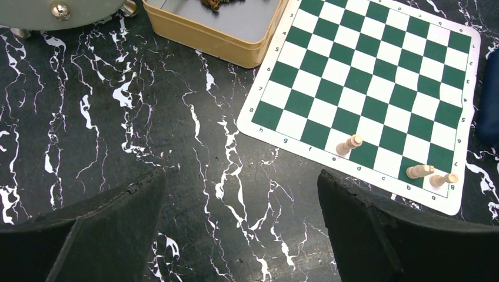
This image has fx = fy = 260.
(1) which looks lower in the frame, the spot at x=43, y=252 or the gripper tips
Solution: The spot at x=43, y=252 is lower in the frame.
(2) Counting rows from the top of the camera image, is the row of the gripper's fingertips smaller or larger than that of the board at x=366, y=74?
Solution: The row number is larger for the gripper's fingertips.
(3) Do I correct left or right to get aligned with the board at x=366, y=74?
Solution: My answer: right.
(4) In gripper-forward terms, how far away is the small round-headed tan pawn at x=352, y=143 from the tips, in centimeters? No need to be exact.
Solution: 12 cm more.
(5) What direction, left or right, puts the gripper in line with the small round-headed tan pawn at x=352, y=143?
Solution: Right for the small round-headed tan pawn at x=352, y=143.
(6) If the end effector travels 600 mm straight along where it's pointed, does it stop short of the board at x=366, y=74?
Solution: no
